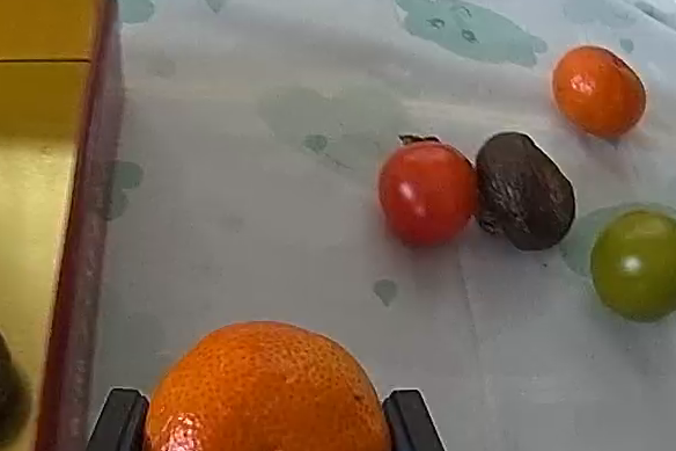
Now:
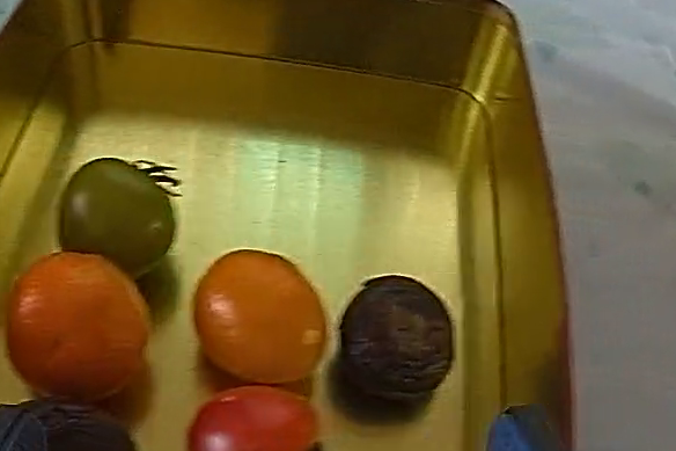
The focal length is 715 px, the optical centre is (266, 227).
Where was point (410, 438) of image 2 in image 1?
out of view
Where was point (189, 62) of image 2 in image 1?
out of view
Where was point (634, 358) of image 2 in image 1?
hidden
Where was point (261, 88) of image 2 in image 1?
out of view
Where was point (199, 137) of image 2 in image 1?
out of view
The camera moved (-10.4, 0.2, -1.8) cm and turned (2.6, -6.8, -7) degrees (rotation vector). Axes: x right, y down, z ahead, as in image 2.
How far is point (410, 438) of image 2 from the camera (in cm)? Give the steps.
Same point in image 1: out of view, so can't triangulate
Depth ≈ 19.7 cm
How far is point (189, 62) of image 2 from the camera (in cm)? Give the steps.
Same point in image 1: out of view, so can't triangulate
Depth ≈ 28.4 cm
